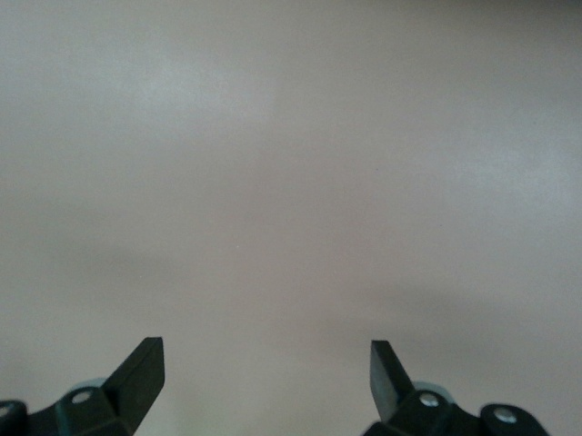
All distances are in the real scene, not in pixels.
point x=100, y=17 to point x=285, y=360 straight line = 610 millimetres
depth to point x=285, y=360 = 577 millimetres
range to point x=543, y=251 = 529 millimetres
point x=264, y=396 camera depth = 587 millimetres
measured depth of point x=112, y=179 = 559 millimetres
